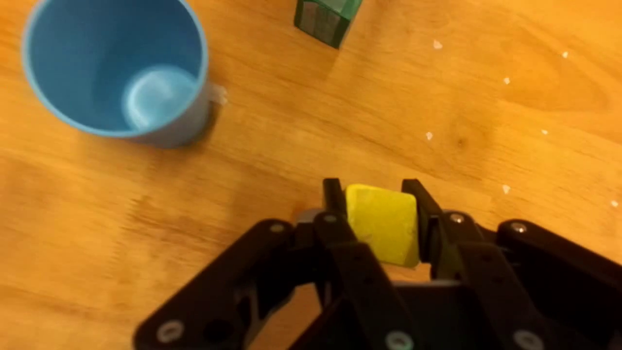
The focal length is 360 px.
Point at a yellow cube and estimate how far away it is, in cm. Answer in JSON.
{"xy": [384, 225], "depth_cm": 14.5}
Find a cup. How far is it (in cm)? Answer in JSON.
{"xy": [68, 54], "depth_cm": 18.4}
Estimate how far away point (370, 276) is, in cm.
8.9
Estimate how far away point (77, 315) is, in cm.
23.1
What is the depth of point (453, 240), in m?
0.11
